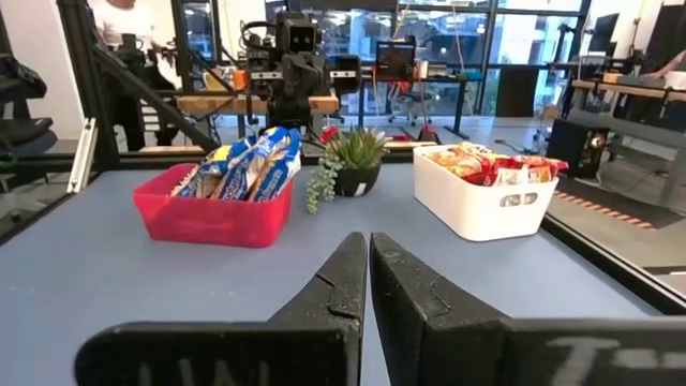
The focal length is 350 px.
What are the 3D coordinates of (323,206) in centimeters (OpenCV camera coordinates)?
(-2.8, 2.5, 55.8)

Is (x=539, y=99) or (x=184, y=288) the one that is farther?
(x=539, y=99)

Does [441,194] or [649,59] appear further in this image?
[649,59]

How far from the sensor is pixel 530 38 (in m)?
3.991

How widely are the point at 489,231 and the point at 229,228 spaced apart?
340mm

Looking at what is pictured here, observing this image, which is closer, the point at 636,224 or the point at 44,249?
the point at 44,249

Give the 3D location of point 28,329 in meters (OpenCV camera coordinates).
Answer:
(-0.283, 0.126, 0.313)

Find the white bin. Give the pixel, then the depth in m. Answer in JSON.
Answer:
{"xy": [483, 204], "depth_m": 0.452}

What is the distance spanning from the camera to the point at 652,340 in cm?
3.5

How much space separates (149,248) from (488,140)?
134.24 inches

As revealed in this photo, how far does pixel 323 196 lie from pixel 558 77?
174.65 inches

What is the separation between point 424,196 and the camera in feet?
1.832

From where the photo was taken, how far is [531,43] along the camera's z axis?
4.014 m

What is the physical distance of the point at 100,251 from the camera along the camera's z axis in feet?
1.426

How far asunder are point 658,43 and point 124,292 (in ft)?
12.097

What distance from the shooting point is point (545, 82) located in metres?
4.153

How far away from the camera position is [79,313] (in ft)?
1.096

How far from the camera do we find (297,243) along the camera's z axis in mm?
455

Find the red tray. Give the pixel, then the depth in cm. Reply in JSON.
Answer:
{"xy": [214, 219], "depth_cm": 43.7}
